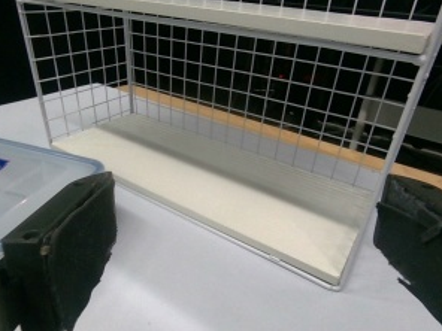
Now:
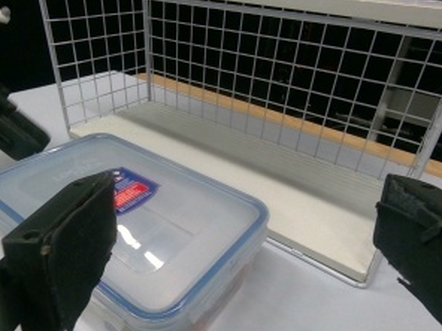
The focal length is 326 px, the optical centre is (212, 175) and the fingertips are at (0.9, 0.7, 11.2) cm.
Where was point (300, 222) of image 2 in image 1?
[277, 229]
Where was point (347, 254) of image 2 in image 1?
[322, 258]
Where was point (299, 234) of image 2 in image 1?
[275, 241]
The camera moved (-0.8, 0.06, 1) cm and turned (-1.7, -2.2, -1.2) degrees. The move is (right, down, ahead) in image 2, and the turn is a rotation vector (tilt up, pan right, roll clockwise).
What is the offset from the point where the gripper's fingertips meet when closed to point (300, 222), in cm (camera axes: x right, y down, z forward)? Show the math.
Match in image 1: (277, 229)
Lens distortion: small
With the camera's turn undone = (277, 229) rotated by (1.7, 2.2, 1.2) degrees = (289, 221)
Disparity in x = 289 − 300 = -11 px
Pixels from centre = 289 − 212 = 77 px
Depth = (focal length × move right − pixels from centre × move ahead) / disparity = (326 × (-0.8) − 77 × 1) / (-11) = (-260.8 − 77) / (-11) = -337.8 / (-11) = 30.7 cm
Right of the camera = (x − centre x) × depth / focal length = (300 − 212) × 30.7 / 326 = 8.3 cm
Down from the camera = (y − centre y) × depth / focal length = (222 − 175) × 30.7 / 326 = 4.4 cm
Offset = (right, down, depth) − fingertips = (8.3, 4.4, 30.7) − (0.9, 0.7, 11.2) = (7.4, 3.7, 19.5) cm
Between the fingers? no
